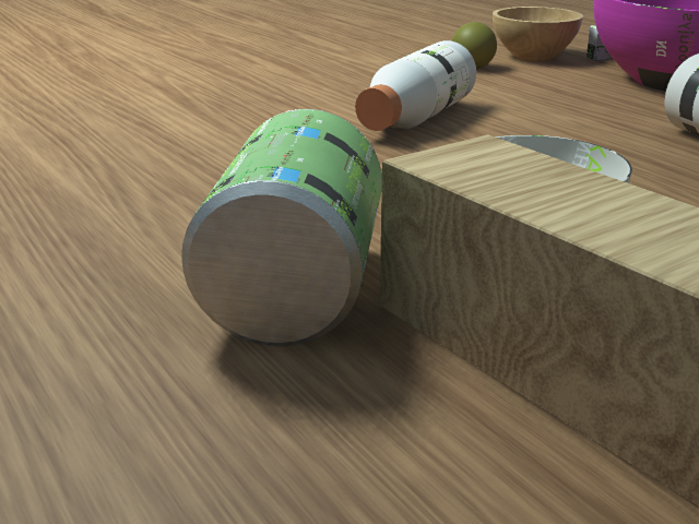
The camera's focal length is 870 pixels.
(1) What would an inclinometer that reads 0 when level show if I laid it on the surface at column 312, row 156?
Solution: 19°
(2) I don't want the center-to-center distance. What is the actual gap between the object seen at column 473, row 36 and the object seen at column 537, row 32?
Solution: 18 mm
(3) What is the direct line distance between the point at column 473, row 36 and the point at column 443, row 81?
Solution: 168 mm
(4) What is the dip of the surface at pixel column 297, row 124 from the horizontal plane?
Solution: 1°
